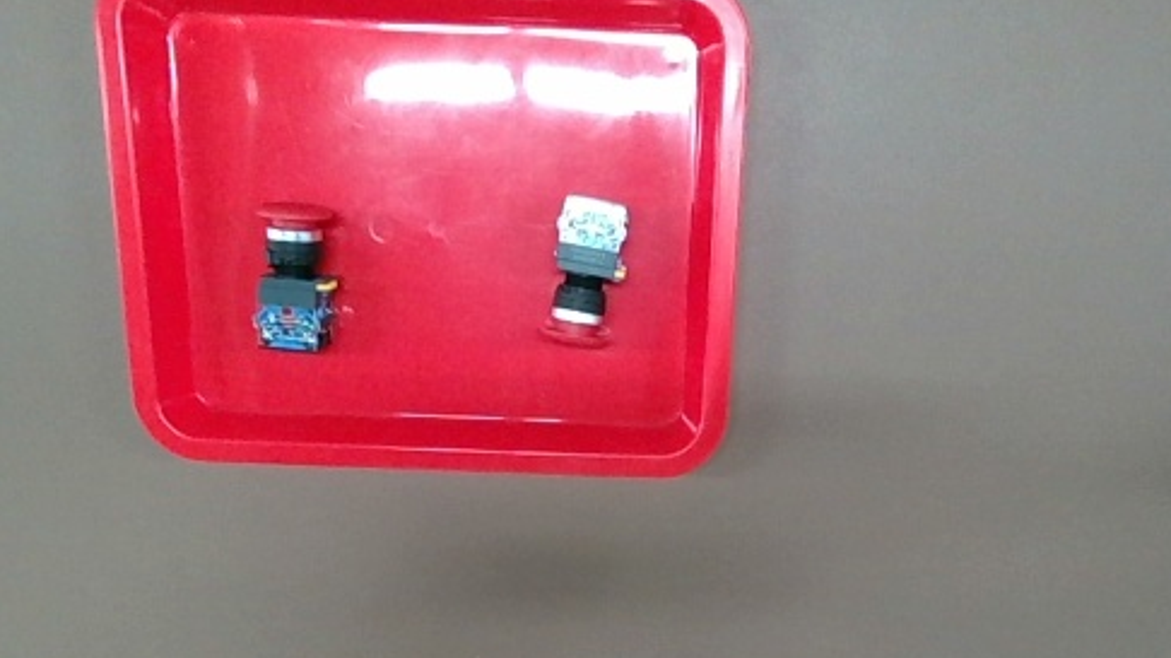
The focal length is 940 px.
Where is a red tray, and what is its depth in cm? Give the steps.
Pixel: (425, 362)
Edges: (113, 202), (739, 227)
Size in pixels = √((739 - 113)² + (227 - 202)²) = 626 px
True size ≈ 33.1 cm
Distance from the camera = focal length · true size / size in pixels = 940 · 33.1 / 626 = 49.7 cm
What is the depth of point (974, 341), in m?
0.540
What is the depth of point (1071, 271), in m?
0.529
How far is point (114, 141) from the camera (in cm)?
48.1
